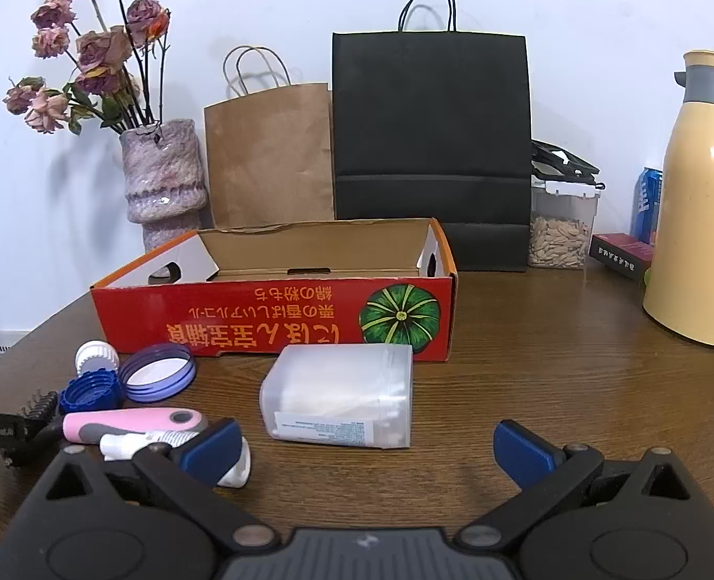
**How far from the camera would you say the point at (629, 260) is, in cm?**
Its depth is about 46.5 cm.

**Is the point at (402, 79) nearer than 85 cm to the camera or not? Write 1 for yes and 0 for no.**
1

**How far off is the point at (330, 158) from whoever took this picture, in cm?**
About 53.0 cm.

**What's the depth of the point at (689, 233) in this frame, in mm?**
That's 280 mm.

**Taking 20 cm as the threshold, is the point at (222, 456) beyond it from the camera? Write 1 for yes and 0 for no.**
0

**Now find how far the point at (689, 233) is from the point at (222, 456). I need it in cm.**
It comes to 43.0 cm.

